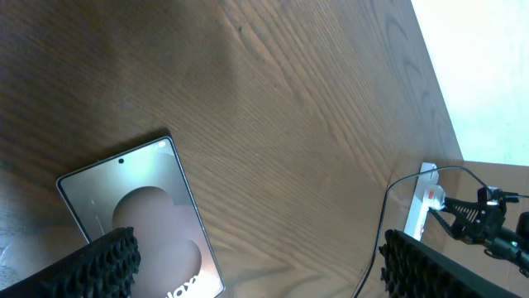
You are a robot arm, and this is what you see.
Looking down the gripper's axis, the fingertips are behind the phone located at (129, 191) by 8.6 cm.
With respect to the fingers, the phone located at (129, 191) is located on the left.
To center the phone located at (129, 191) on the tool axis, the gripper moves 9.7 cm to the left and 3.8 cm down.
